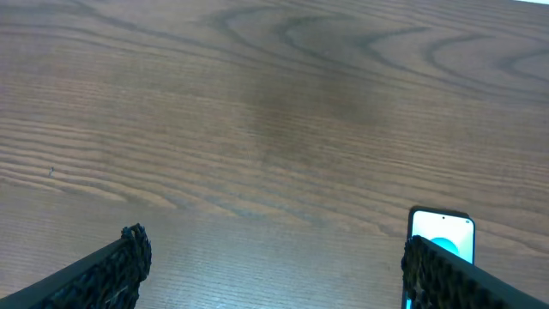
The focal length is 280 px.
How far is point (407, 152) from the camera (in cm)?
34.9
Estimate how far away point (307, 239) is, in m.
0.33
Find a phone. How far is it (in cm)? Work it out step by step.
Location: (443, 226)
Opposite edges: (408, 214), (474, 240)
Size in the image = sqrt((474 - 408)^2 + (240 - 214)^2) = 71 px
Actual size: about 7.9 cm
Distance from the camera = focal length * actual size / size in the image = 280 * 7.9 / 71 = 31.2 cm
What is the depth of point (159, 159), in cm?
34.1
